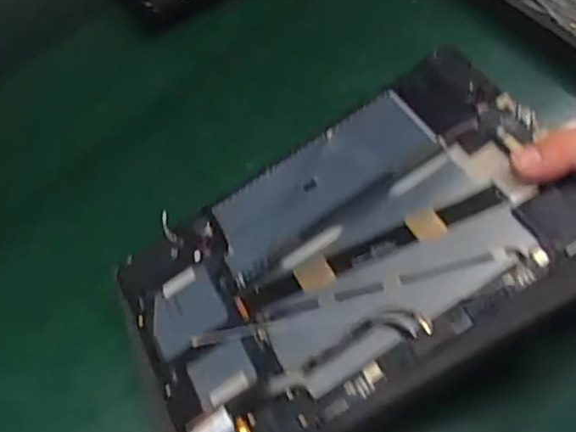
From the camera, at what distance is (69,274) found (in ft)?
1.31

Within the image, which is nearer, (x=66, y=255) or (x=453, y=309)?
(x=453, y=309)

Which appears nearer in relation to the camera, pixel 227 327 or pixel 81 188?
pixel 227 327

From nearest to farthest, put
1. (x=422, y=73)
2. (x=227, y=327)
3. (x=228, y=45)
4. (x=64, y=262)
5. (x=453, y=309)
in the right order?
(x=453, y=309)
(x=227, y=327)
(x=422, y=73)
(x=64, y=262)
(x=228, y=45)

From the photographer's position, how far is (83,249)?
15.95 inches

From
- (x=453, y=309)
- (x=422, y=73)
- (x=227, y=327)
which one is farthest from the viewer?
(x=422, y=73)

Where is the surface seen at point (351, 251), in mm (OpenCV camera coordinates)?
(33, 18, 314)

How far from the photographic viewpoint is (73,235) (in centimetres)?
41.6

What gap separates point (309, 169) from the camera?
0.35m

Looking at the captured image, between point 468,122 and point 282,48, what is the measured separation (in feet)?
0.64

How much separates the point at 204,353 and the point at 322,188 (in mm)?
110

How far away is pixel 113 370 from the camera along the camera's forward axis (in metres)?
0.36

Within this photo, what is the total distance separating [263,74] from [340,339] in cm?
24.3

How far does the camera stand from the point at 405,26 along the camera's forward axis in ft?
1.52

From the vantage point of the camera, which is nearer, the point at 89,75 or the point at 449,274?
the point at 449,274

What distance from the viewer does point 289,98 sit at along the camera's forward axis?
45.2 centimetres

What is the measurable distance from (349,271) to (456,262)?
0.05m

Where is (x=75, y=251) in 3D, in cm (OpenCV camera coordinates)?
(-14.2, 2.3, 40.7)

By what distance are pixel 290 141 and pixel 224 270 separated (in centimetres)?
13.5

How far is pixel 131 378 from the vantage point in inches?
13.99

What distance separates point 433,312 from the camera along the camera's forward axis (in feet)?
0.93

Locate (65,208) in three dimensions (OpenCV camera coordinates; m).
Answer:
(-0.158, -0.006, 0.433)

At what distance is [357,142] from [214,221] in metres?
0.10
